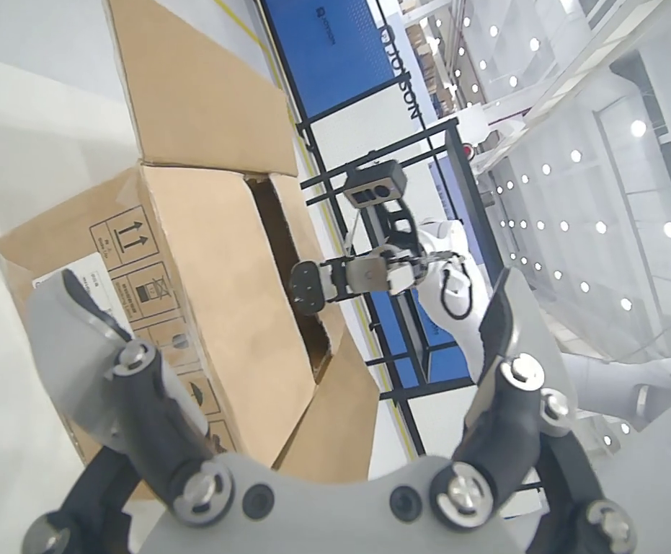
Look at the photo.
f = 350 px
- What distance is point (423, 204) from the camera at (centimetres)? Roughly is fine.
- About 294 cm.
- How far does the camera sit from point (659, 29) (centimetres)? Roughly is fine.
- Around 334 cm.
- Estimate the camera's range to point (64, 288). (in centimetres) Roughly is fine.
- The camera is 8 cm from point (64, 288).
